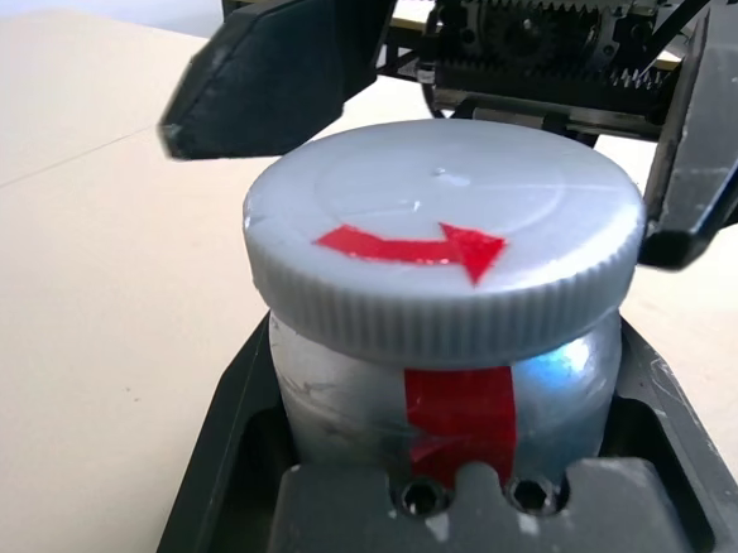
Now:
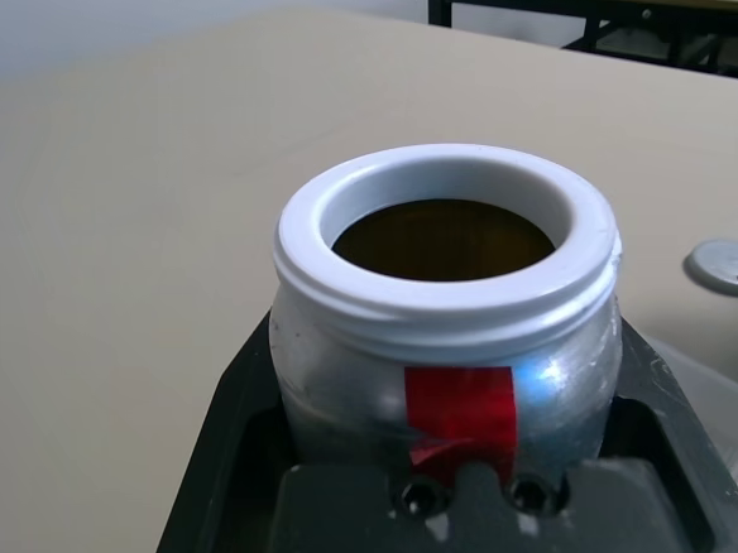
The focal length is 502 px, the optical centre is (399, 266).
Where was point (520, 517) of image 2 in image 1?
on the gripper
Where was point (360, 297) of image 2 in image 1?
moved
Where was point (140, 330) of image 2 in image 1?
out of view
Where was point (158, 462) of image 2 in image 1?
out of view
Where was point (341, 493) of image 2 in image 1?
on the gripper
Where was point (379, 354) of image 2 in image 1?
on the gripper
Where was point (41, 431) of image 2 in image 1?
out of view
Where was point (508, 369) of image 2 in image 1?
on the gripper
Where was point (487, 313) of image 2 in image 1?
moved
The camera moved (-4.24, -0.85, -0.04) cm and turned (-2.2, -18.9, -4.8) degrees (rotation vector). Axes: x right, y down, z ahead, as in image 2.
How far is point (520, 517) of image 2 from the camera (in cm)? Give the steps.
Same point in image 1: it moves with the camera, so can't triangulate
Depth ≈ 5.7 cm
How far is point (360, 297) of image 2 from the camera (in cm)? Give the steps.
Same point in image 1: it moved, so can't triangulate
Depth ≈ 6.7 cm
